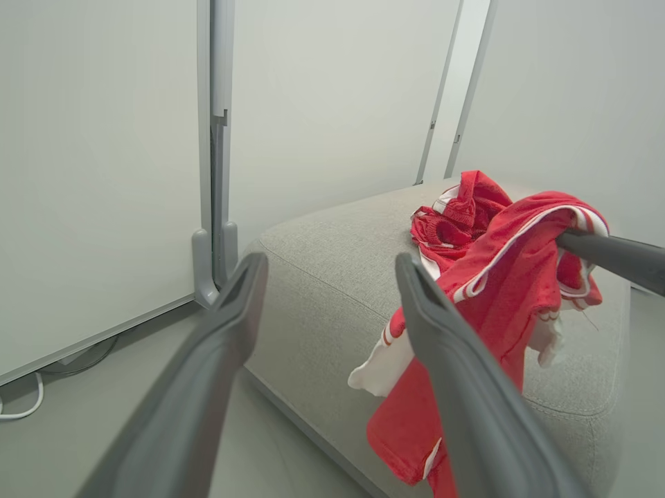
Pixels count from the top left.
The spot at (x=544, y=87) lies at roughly 1139 mm from the camera.
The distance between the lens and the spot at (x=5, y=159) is 465 mm.
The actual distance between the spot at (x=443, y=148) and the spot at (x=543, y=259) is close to 1350 mm.
